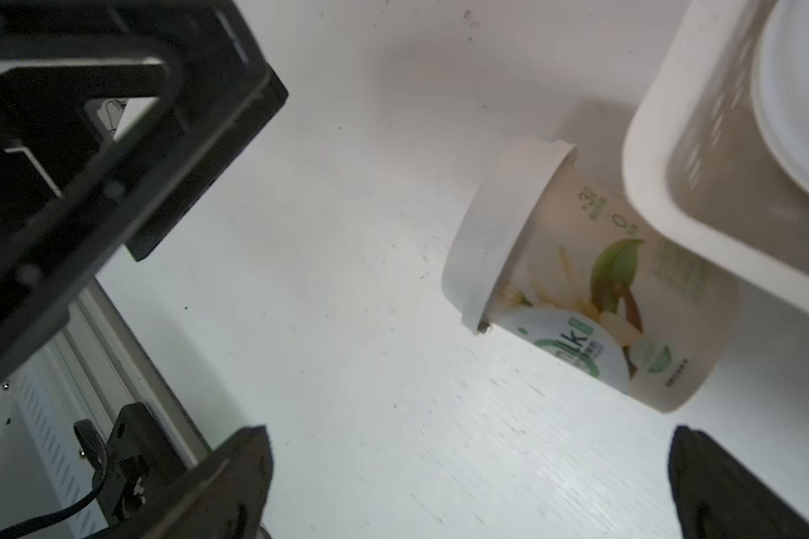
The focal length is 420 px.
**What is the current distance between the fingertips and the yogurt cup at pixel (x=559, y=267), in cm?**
5.2 cm

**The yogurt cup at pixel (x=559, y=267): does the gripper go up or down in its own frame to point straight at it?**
up

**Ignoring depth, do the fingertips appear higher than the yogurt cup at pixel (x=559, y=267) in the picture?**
no

